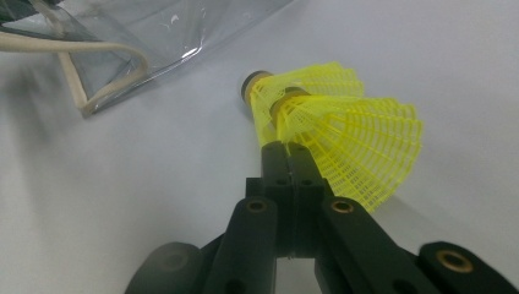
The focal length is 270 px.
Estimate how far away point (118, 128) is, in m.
0.21
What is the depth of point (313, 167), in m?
0.09
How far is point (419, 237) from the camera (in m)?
0.13
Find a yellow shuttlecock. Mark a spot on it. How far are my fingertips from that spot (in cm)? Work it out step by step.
Where the fingertips would meet: at (280, 162), depth ≈ 11.2 cm
Yellow shuttlecock: at (359, 131), depth ≈ 14.0 cm
Forward = object depth − fingertip depth = 14.0 − 11.2 = 2.8 cm
Right of the fingertips ≈ 4.4 cm
Down from the fingertips ≈ -1.4 cm
Total distance = √(forward² + right² + down²) = √(2.8² + 4.4² + (-1.4)²) = 5.4 cm
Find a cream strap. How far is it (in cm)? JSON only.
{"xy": [15, 43], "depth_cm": 14.3}
